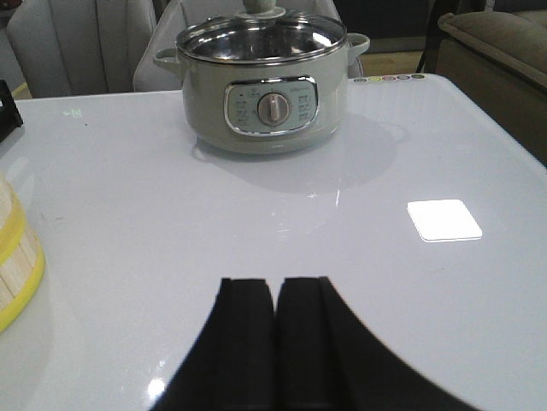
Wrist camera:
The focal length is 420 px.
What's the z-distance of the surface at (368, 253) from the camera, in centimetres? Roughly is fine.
Around 43 centimetres.
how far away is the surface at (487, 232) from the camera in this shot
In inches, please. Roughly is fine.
It's about 18 inches away.
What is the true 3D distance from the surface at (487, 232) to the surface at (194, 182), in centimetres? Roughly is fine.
About 35 centimetres, straight-line.
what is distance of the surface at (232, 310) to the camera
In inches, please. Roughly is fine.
It's about 4 inches away.
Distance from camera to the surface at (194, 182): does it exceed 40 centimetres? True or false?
True
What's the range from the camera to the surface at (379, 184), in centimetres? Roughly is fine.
53 centimetres from the camera.
